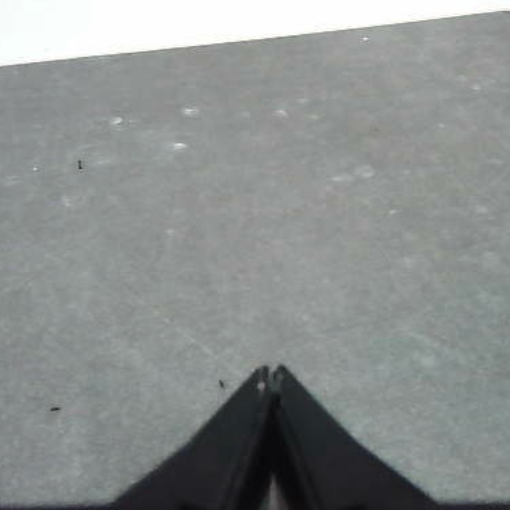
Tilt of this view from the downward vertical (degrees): 55
